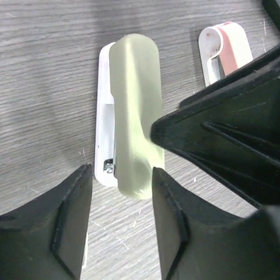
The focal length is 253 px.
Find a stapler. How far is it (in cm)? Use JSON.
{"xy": [132, 111], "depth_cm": 15.2}
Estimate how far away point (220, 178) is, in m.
0.13
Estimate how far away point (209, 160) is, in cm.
13.2
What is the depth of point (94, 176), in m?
0.20
